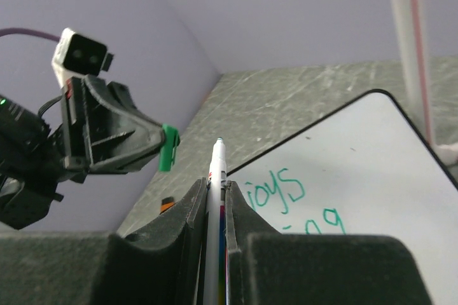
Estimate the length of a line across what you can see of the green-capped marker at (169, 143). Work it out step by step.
Actual size: about 3.9 cm
Edges: (167, 171), (171, 126)
Apparent size = sqrt((171 - 167)^2 + (171 - 126)^2) = 45 px
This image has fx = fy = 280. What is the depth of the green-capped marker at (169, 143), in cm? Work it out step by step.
Depth = focal length * actual size / apparent size = 280 * 3.9 / 45 = 24.3 cm
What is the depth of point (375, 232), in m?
0.360
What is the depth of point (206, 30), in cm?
91.0
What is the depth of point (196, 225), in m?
0.097
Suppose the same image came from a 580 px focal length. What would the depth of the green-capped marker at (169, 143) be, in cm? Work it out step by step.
Depth = focal length * actual size / apparent size = 580 * 3.9 / 45 = 50.3 cm
